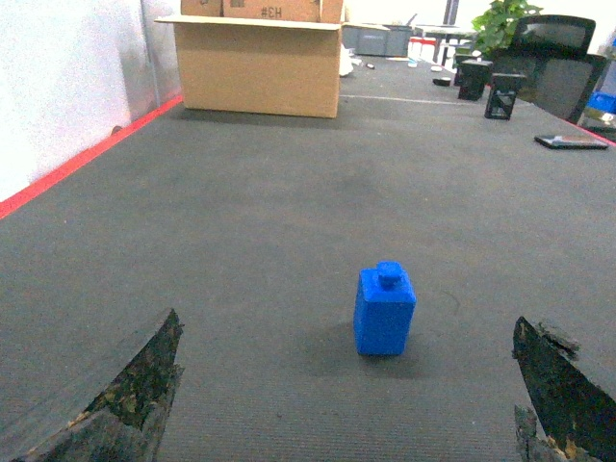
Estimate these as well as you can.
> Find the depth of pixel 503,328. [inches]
16.2
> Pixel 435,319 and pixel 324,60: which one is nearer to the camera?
pixel 435,319
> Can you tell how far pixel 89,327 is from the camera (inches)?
15.3
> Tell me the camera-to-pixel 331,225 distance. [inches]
23.2
